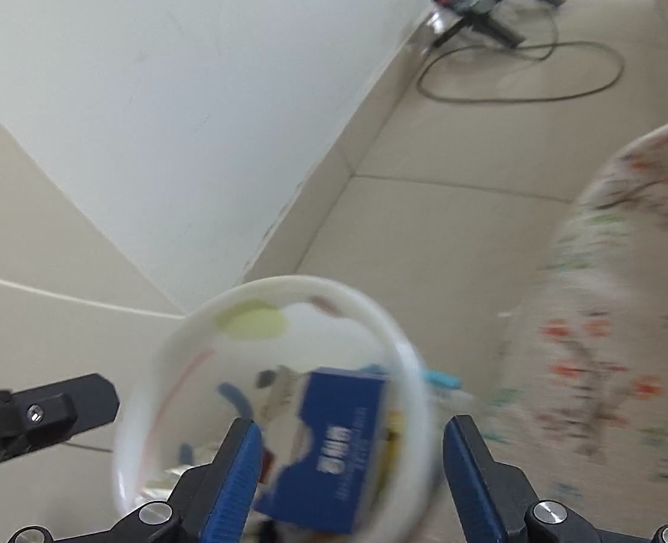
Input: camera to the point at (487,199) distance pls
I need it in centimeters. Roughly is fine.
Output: It's roughly 66 centimetres from the lens.
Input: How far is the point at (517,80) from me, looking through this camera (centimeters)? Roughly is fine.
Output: Looks like 82 centimetres.
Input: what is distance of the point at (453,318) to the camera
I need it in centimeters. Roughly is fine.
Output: Around 56 centimetres.
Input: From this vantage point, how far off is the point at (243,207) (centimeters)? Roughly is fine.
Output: Approximately 59 centimetres.
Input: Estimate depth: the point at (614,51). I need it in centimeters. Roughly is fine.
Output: Roughly 79 centimetres from the viewpoint.
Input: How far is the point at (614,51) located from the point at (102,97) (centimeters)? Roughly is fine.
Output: Just about 126 centimetres.
